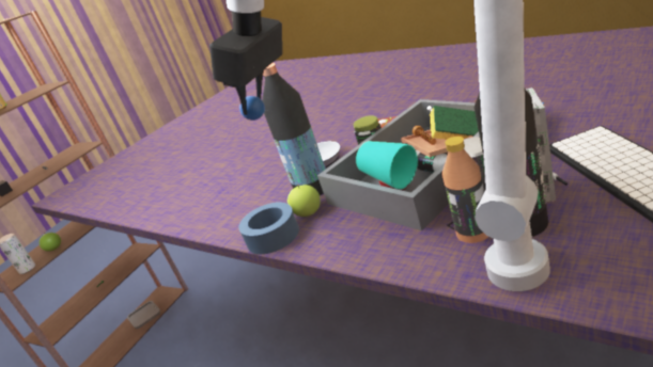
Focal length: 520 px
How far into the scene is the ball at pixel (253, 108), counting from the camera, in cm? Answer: about 87.7 centimetres
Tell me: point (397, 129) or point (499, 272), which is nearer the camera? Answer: point (499, 272)
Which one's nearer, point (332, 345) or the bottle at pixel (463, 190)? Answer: the bottle at pixel (463, 190)
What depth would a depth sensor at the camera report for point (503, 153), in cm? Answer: about 65.8 centimetres
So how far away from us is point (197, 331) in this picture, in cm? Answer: about 206.4 centimetres
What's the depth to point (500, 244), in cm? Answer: about 74.9 centimetres
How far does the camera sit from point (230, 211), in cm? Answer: about 125.4 centimetres
